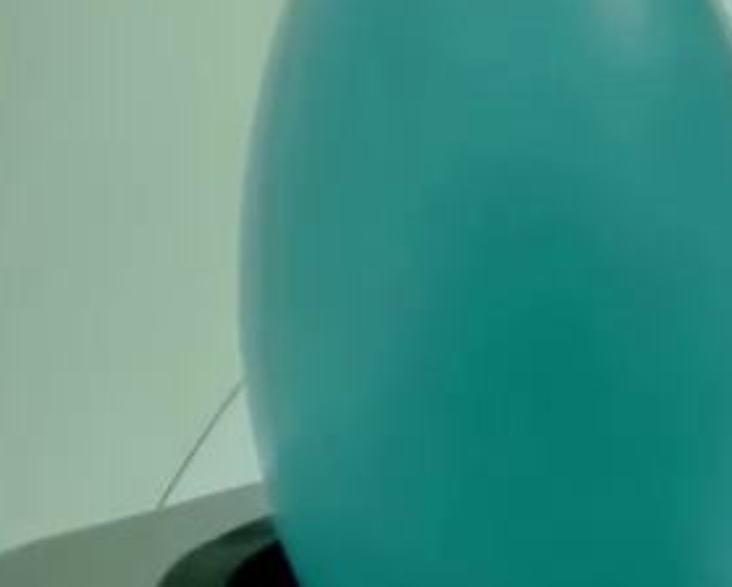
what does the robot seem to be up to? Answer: it's hard to tell the exact task, but the camera is right up against a smooth, rounded object.
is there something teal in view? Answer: yes, there's a smooth, rounded teal thing right up close.
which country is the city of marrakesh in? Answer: marrakesh is in morocco.
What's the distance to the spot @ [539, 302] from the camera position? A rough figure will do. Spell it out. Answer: fifty-nine millimetres
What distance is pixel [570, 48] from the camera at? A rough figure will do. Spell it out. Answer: fifty-five millimetres
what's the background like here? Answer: it's a plain, pale greenish backdrop with a greyish surface low down on the left.
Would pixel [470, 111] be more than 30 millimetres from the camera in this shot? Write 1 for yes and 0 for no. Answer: 1
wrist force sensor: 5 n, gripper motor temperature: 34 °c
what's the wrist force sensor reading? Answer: the wrist force sensor reads 5 n.
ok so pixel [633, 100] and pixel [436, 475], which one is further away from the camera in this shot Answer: pixel [436, 475]
